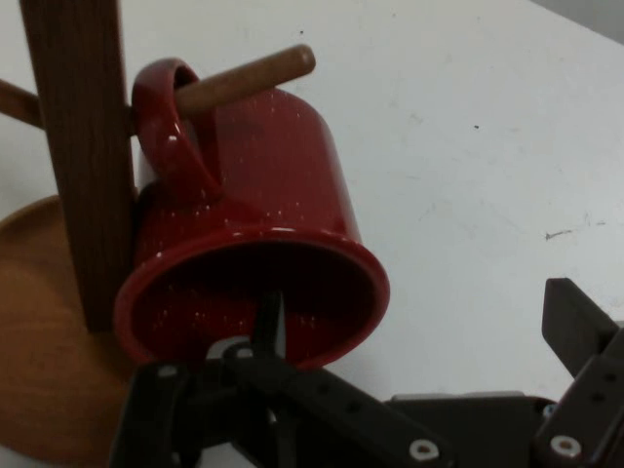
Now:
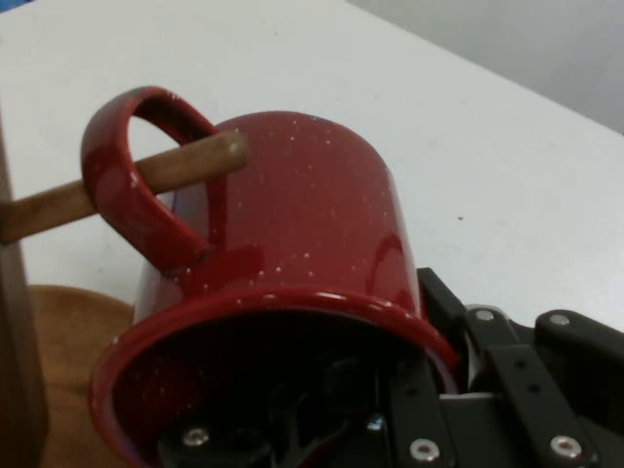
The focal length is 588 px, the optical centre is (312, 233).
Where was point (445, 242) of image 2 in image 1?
[465, 150]
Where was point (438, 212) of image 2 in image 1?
[459, 124]
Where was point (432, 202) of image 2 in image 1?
[453, 115]
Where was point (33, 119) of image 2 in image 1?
hidden
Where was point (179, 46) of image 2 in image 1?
out of view
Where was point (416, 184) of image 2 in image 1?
[439, 99]
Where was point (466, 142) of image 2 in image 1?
[485, 59]
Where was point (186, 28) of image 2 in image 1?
out of view
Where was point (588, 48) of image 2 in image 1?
out of view
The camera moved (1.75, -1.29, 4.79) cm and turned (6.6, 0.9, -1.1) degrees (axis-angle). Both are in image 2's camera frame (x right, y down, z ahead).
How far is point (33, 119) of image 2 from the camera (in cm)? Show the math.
Match in image 1: hidden, so can't triangulate
Depth by eye ≈ 34.1 cm
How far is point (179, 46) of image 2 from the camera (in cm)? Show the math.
Match in image 1: out of view, so can't triangulate
Depth by eye ≈ 44.3 cm
